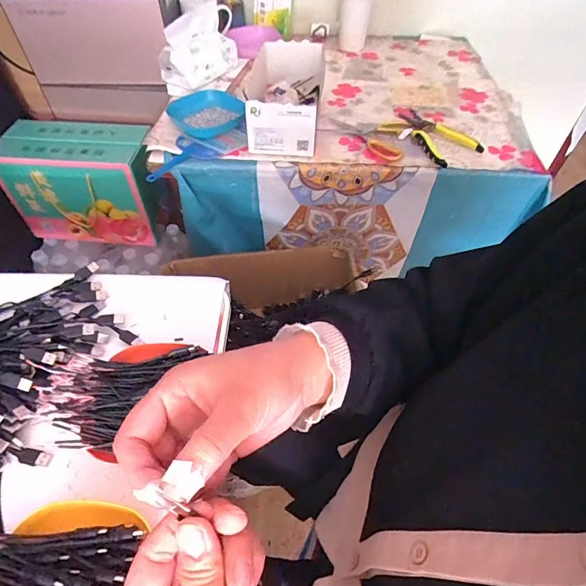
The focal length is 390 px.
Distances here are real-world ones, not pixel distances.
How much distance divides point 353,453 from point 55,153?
0.815m

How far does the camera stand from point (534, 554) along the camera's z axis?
7.49 inches

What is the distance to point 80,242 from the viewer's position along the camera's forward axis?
984 millimetres

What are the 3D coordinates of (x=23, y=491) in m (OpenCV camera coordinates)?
(-0.273, 0.200, 0.389)

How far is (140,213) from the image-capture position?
89.7 centimetres

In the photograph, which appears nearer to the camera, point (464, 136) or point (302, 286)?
point (464, 136)

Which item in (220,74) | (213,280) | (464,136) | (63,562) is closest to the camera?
(63,562)

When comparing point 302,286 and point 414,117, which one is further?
point 302,286

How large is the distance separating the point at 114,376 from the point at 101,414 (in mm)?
41

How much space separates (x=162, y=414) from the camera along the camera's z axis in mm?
222

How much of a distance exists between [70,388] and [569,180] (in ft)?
5.696

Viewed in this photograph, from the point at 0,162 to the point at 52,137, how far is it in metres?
0.115

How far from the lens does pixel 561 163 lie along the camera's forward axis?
146.5cm

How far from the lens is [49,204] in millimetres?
892

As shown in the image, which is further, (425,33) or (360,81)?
(425,33)

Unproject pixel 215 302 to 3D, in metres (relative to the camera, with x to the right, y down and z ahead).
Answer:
(-0.107, 0.013, 0.533)

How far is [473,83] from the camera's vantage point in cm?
89.8

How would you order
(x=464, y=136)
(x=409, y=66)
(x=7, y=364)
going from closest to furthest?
(x=7, y=364)
(x=464, y=136)
(x=409, y=66)

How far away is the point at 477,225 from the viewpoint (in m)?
0.804

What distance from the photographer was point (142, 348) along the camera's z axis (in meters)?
0.458

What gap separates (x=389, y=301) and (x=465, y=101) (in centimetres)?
70.5

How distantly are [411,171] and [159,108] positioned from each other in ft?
1.861

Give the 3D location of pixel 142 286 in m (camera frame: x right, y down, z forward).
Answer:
(-0.216, -0.009, 0.557)
